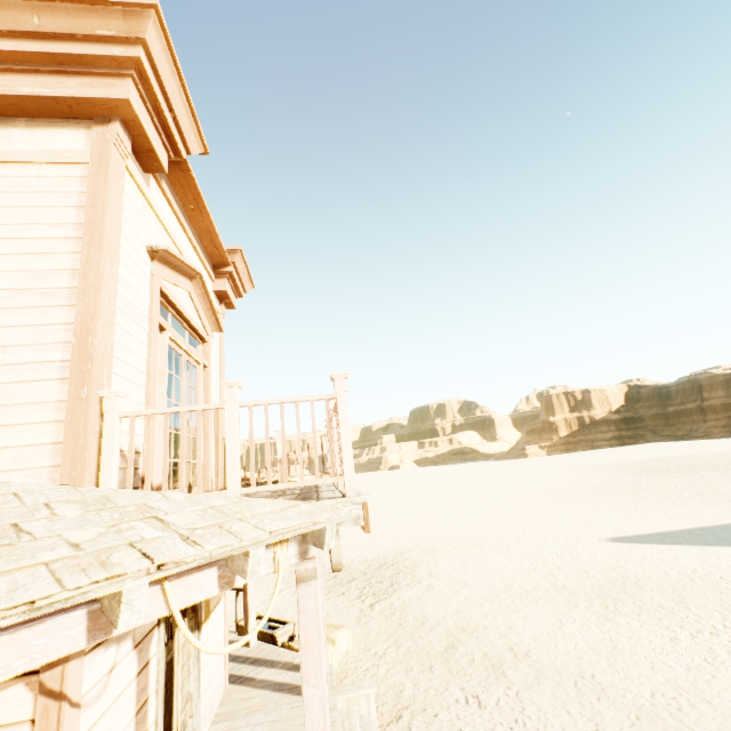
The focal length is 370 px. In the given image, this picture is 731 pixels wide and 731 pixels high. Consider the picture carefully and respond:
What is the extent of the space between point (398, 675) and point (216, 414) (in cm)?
640

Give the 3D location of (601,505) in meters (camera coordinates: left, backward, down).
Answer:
(-12.87, -19.94, 7.63)

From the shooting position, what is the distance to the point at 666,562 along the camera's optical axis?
10.4m

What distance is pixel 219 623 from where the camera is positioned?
5879 mm

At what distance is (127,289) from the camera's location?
11.9 ft

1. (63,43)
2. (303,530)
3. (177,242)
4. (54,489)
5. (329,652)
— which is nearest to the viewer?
(303,530)

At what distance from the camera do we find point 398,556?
1432 centimetres

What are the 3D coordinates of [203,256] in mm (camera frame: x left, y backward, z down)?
(2834, -6410, -1913)

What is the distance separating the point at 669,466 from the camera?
35406 millimetres

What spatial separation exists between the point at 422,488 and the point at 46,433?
43792 millimetres

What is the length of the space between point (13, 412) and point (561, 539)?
54.0 ft

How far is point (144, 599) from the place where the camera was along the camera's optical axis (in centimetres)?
167

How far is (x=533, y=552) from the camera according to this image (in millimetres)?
12844

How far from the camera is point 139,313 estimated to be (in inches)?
152

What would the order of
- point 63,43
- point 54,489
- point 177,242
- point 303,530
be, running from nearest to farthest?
point 303,530 < point 54,489 < point 63,43 < point 177,242

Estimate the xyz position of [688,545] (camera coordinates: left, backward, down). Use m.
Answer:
(-10.30, -11.66, 5.74)

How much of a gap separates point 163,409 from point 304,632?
202 cm

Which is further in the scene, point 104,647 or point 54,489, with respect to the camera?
point 104,647

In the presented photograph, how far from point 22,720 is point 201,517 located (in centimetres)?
173

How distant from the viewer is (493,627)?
7.81 m

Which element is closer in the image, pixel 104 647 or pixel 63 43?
pixel 104 647

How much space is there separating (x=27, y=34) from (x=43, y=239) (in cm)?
186

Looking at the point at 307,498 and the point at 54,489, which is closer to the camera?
the point at 54,489
